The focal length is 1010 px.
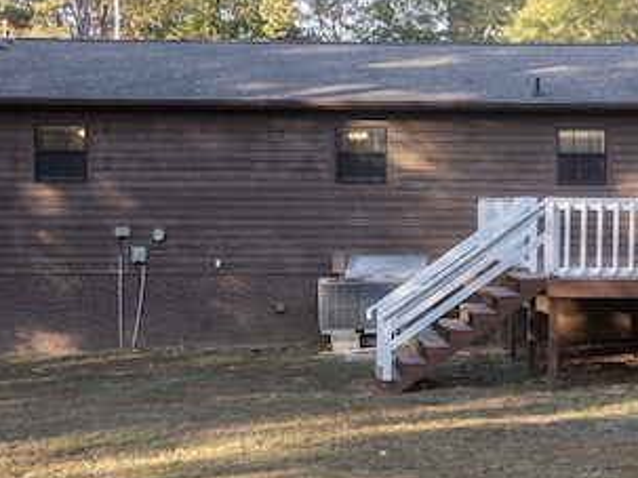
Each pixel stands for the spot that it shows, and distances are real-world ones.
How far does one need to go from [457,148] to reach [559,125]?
1422mm

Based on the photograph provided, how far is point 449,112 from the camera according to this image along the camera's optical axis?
13.8m

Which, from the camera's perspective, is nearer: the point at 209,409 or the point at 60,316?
the point at 209,409

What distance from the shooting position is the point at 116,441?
784 cm

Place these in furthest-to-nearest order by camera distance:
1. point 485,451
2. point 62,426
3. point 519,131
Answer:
point 519,131 > point 62,426 > point 485,451

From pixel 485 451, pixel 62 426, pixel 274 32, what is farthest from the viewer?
pixel 274 32

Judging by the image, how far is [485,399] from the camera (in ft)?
30.8

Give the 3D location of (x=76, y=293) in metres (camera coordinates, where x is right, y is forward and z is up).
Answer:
(-3.31, 14.14, -0.75)

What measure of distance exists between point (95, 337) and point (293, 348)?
2.75 metres

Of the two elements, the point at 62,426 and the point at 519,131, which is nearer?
the point at 62,426

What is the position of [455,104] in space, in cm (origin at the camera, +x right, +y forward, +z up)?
(184, 1347, 181)

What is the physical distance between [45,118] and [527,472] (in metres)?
9.76

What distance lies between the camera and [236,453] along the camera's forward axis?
23.4 ft

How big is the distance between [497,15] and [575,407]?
25398 millimetres

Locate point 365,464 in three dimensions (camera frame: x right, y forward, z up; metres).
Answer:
(0.31, 6.63, -1.48)

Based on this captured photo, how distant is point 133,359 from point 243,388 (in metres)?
3.22

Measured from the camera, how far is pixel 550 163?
45.1ft

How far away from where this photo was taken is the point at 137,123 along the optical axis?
46.1ft

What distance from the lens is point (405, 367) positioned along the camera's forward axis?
32.2ft

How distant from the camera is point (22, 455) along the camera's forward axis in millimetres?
7419

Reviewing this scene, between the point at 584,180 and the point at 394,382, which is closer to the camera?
the point at 394,382

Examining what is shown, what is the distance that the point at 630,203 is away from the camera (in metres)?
9.65

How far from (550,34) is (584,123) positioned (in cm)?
1377
